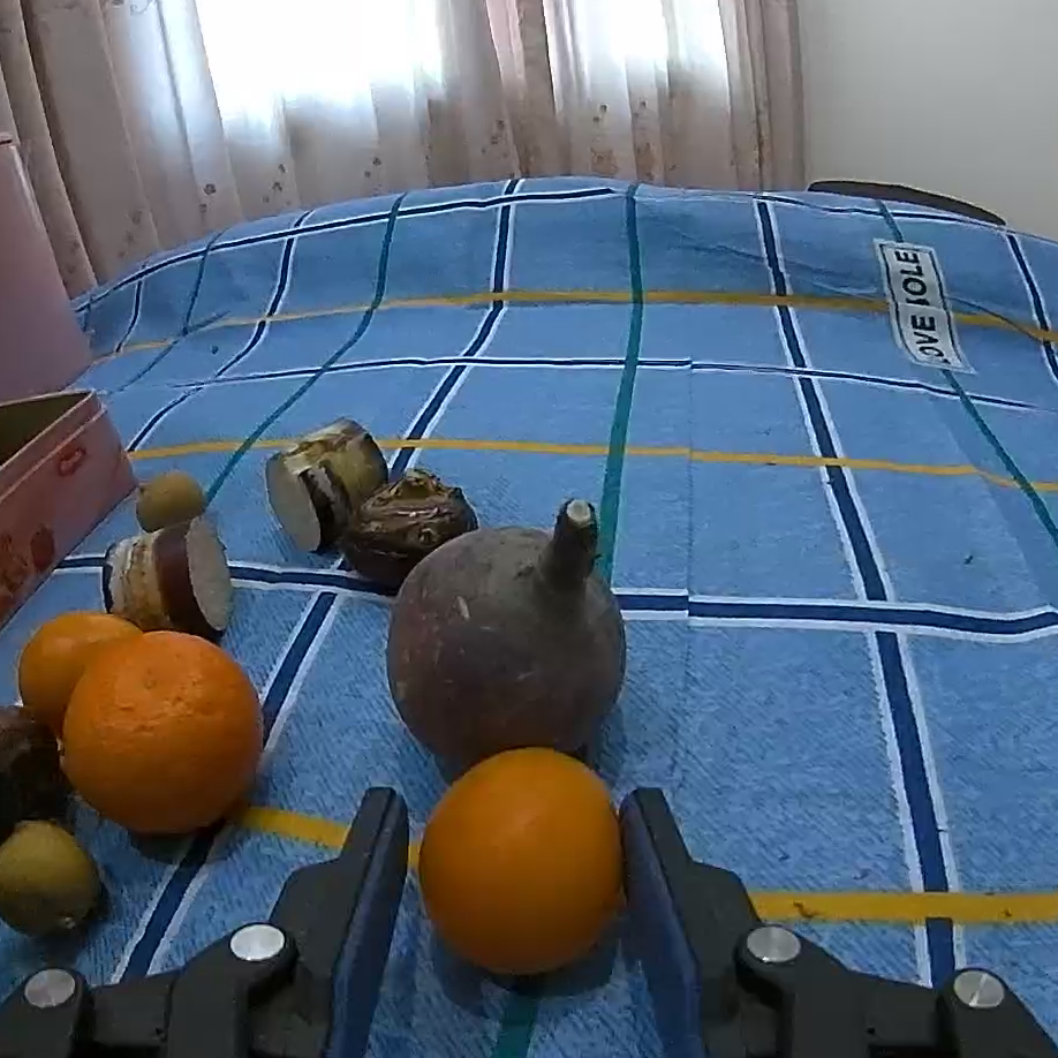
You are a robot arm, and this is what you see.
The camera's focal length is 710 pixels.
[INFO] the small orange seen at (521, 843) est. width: 32 mm.
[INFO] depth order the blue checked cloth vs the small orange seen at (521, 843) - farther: The blue checked cloth.
